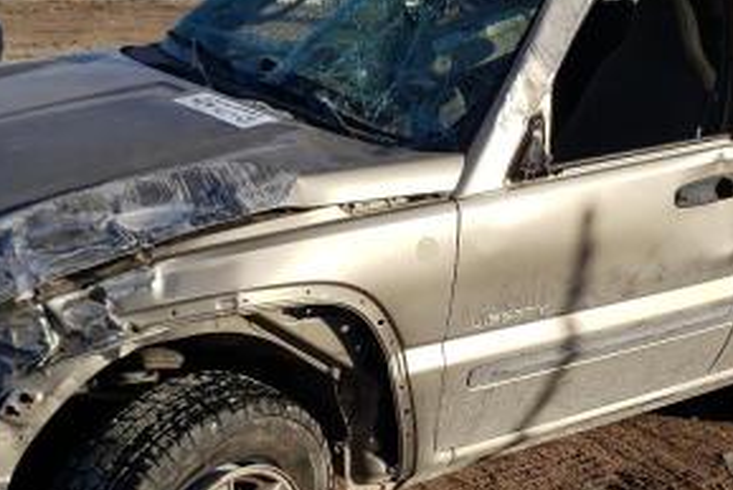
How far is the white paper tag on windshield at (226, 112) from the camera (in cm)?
359.4
